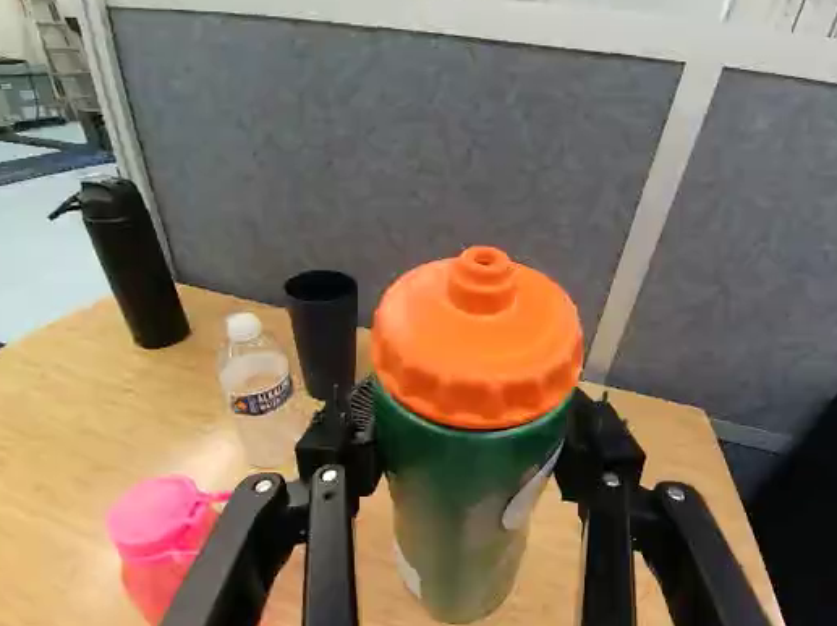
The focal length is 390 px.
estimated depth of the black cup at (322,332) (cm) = 47.8
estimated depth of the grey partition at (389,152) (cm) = 57.0
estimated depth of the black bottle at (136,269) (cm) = 53.2
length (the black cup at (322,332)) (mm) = 177
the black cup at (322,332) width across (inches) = 2.8
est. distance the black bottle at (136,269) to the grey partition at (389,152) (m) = 0.389
